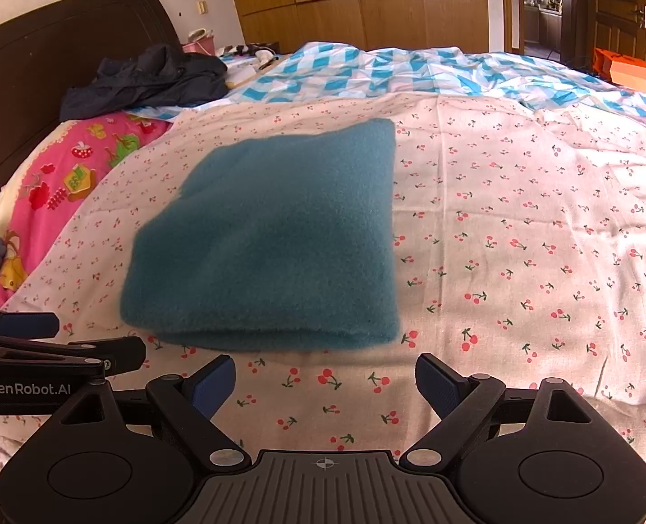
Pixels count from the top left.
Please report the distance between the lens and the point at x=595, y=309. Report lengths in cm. 21.8 centimetres
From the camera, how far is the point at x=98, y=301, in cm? 31.5 centimetres
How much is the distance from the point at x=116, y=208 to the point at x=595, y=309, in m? 0.610 metres
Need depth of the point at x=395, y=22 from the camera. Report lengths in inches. 66.5 inches
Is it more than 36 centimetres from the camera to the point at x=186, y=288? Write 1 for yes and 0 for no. 0
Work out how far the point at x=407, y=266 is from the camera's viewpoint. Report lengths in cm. 28.2 centimetres
